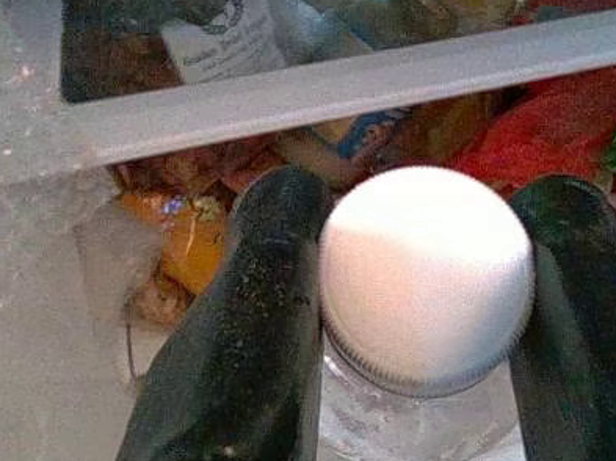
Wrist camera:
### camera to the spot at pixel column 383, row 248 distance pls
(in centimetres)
It's 8.3 centimetres away.

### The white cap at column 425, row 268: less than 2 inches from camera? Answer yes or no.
no

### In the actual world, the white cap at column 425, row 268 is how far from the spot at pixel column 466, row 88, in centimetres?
Straight line: 28.8 centimetres.

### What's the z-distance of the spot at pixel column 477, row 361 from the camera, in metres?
Estimated at 0.079 metres.

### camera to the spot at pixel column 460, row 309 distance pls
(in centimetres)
Estimated at 7.9 centimetres.

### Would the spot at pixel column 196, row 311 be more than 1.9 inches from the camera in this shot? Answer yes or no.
yes

